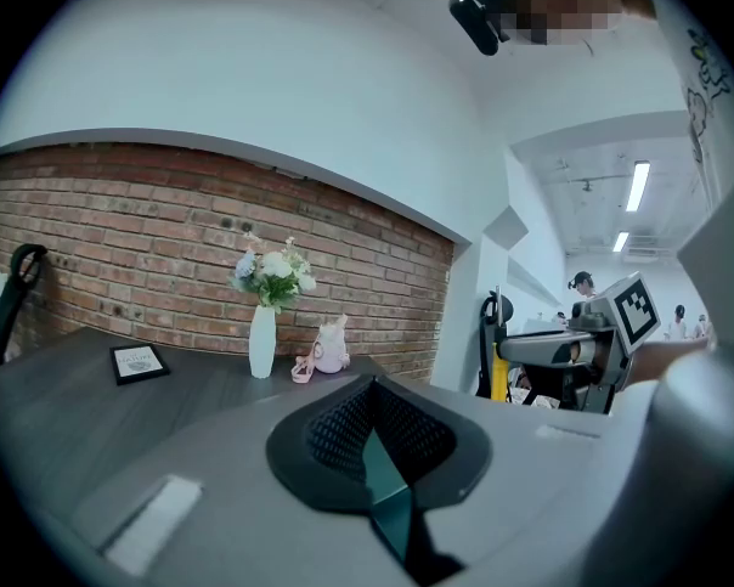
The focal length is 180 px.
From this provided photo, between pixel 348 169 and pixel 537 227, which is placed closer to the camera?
pixel 348 169

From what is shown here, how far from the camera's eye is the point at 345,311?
75.0cm

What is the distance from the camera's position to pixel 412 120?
25.16 inches

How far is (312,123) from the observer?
461 mm

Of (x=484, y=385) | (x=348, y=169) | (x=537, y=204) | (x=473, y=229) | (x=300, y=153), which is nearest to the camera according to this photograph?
(x=300, y=153)

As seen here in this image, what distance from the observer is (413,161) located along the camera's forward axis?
669 millimetres

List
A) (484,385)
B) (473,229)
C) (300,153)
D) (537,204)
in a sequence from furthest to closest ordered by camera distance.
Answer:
(537,204)
(473,229)
(484,385)
(300,153)

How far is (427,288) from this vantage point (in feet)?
3.192

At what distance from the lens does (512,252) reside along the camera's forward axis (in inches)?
46.13

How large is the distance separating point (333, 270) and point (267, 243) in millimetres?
260

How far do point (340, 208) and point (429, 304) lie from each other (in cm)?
68.2

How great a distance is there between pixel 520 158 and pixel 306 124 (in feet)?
4.577

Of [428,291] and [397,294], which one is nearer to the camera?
[397,294]

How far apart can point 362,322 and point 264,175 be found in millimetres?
696

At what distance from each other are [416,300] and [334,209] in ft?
1.953

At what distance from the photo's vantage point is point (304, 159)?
475 millimetres

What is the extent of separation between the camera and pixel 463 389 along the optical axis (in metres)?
0.915

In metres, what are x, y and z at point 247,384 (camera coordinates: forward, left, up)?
(0.418, 0.323, -0.246)

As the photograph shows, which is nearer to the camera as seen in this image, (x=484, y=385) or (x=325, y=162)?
(x=325, y=162)

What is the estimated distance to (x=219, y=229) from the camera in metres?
0.495

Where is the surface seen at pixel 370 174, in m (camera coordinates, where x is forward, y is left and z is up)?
(0.584, -0.008, 0.426)

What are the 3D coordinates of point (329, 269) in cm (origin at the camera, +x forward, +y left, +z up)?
(69.9, 14.4, 9.4)

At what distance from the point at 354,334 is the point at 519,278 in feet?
6.564
